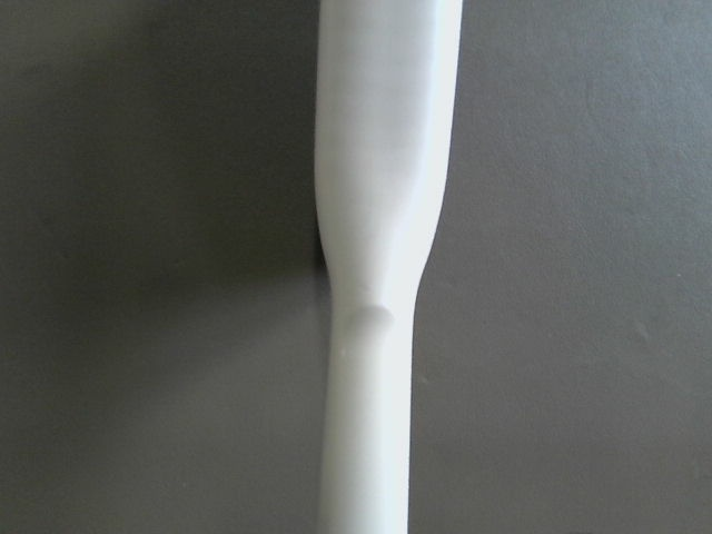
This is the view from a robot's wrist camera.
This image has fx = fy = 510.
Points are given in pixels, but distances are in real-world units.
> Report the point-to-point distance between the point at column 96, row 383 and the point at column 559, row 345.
19 centimeters
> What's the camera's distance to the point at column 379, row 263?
14 centimeters
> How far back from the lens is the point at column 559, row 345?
21 centimeters
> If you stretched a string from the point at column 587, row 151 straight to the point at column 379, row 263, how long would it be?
11 centimeters
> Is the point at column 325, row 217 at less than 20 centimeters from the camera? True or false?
true
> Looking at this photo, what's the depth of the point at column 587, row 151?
20 centimeters
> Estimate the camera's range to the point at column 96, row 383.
21 centimeters
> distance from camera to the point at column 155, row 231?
20 centimeters
